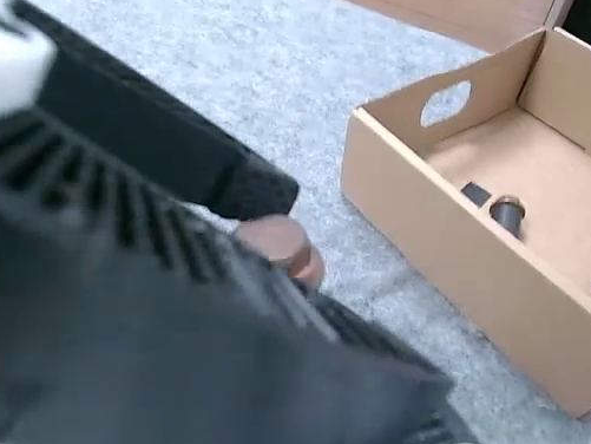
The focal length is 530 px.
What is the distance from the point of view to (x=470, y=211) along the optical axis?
0.259 meters

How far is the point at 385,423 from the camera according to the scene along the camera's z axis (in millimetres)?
85

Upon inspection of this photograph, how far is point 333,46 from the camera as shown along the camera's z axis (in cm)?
44.8

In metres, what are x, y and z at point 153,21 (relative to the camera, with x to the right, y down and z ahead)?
(-0.127, -0.179, 0.479)

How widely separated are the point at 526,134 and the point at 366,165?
0.147 metres

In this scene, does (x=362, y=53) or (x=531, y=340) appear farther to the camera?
(x=362, y=53)

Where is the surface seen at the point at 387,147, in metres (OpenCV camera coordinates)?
(0.049, -0.040, 0.286)

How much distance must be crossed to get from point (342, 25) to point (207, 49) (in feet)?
0.396

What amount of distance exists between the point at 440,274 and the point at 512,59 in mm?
167

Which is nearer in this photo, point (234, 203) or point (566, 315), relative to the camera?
point (234, 203)

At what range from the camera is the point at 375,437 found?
0.085m

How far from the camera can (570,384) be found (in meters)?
0.249

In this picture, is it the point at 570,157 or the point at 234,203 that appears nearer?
the point at 234,203

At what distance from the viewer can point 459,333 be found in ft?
0.914

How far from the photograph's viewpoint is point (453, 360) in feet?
0.888

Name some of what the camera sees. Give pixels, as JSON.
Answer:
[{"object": "bolt", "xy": [276, 247]}]

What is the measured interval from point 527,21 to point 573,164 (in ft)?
2.733

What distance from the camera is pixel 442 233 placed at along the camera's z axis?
0.279m
